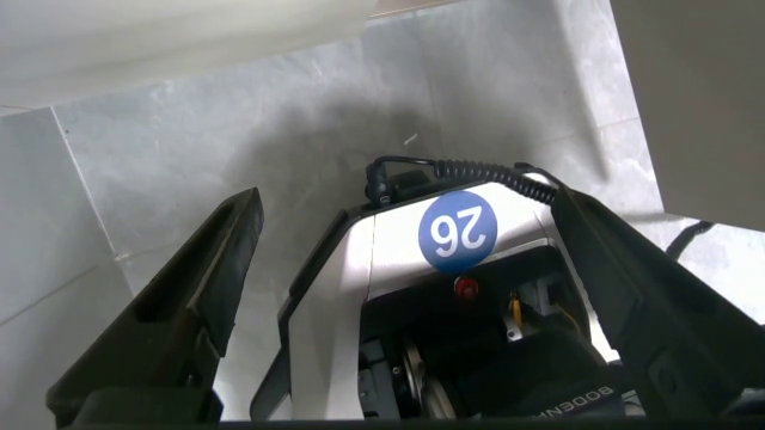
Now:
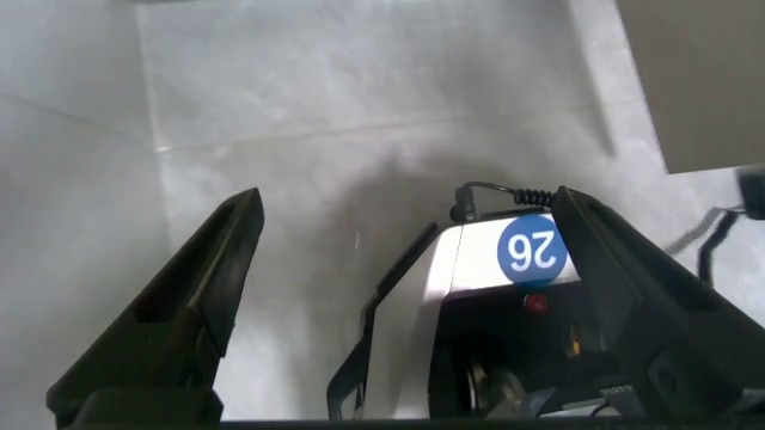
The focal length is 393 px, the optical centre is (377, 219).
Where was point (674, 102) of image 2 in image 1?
[680, 151]
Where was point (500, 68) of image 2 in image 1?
[490, 103]
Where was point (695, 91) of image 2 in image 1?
[705, 148]
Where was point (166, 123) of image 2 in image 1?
[119, 226]
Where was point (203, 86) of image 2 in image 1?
[153, 175]
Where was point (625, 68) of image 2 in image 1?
[619, 84]
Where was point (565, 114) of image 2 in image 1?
[560, 143]
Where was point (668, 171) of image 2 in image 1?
[667, 209]
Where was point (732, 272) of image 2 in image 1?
[709, 272]
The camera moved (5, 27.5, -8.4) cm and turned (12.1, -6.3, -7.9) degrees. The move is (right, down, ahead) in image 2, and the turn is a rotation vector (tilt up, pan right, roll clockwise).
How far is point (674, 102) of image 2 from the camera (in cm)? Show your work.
Same point in image 1: (680, 151)
Lens distortion: small
Without the rotation = (680, 151) rotated by (-12.1, 6.3, 7.9) degrees = (756, 281)
Parallax in y = 281 - 102 = 179 px
Pixels from centre = 281 - 219 = 62 px
Depth = (focal length * move down - pixels from centre * move ahead) / parallax = (393 * 27.5 - 62 * (-8.4)) / 179 = (10807.5 - (-520.8)) / 179 = 11328.3 / 179 = 63.3 cm
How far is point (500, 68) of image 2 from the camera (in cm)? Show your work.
Same point in image 1: (490, 103)
Lens distortion: small
Without the rotation = (490, 103) rotated by (-12.1, 6.3, 7.9) degrees = (543, 206)
Parallax in y = 206 - 68 = 138 px
Pixels from centre = 206 - 219 = -13 px
Depth = (focal length * move down - pixels from centre * move ahead) / parallax = (393 * 27.5 - (-13) * (-8.4)) / 138 = (10807.5 - 109.2) / 138 = 10698.3 / 138 = 77.5 cm
